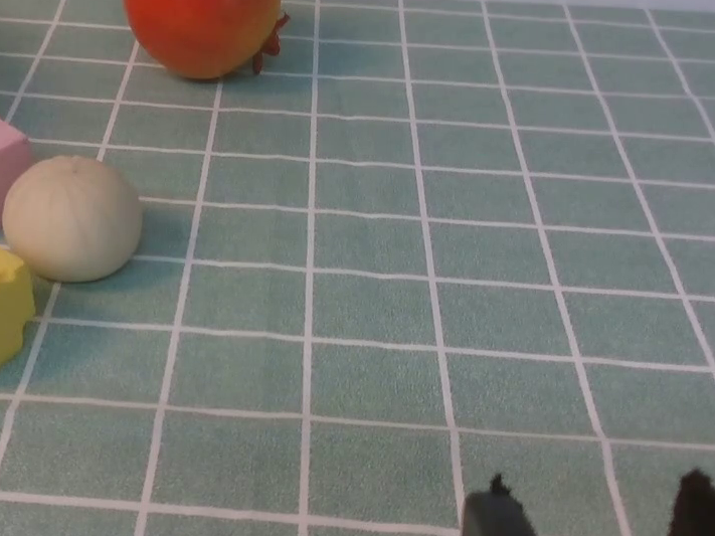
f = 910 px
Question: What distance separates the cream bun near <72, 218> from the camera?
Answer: About 13.1 in.

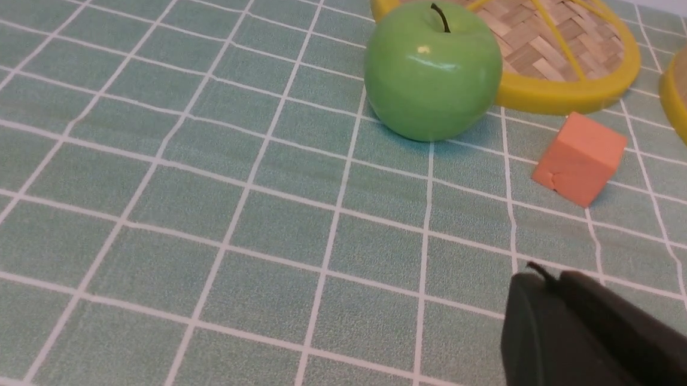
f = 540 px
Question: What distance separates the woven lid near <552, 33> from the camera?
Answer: About 15.9 in.

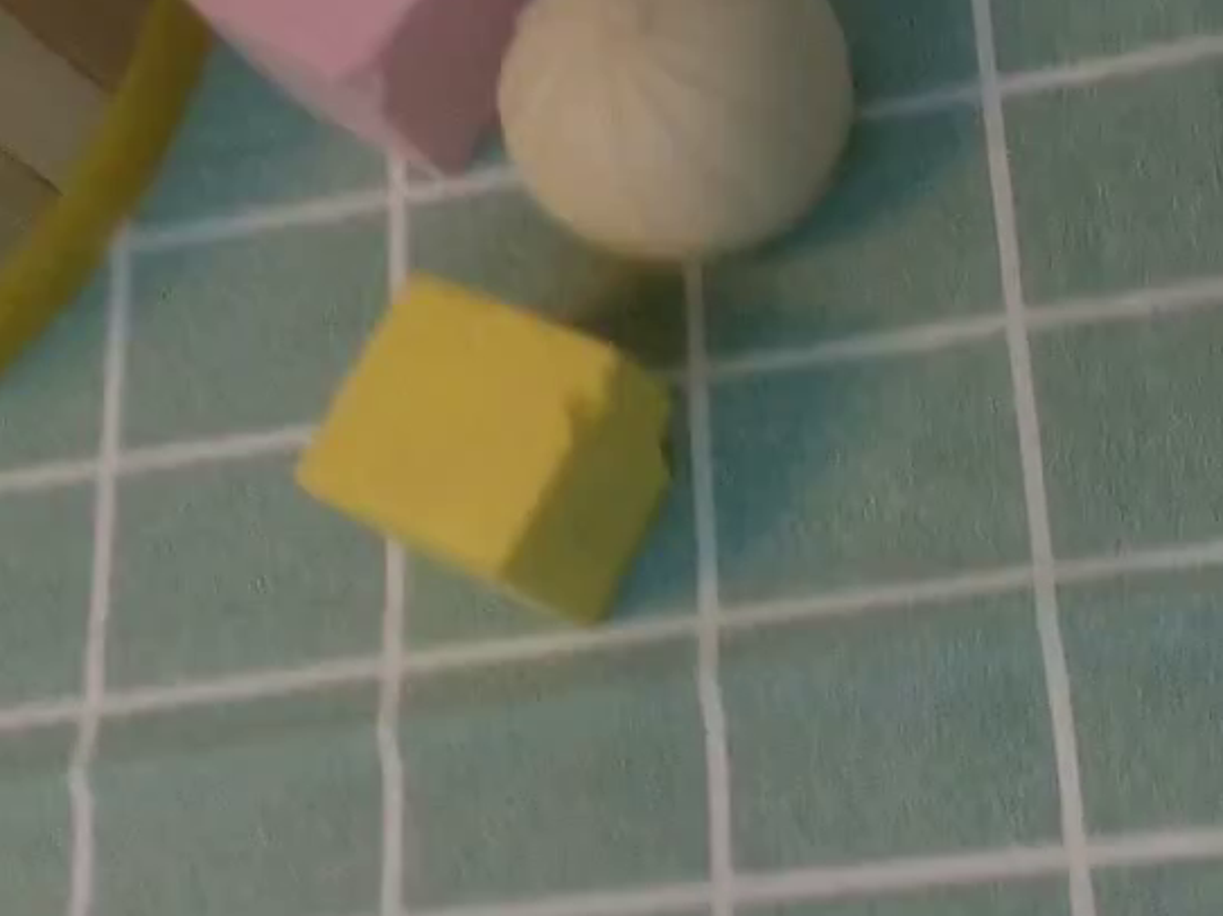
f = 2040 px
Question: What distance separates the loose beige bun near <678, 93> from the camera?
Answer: About 11.2 in.

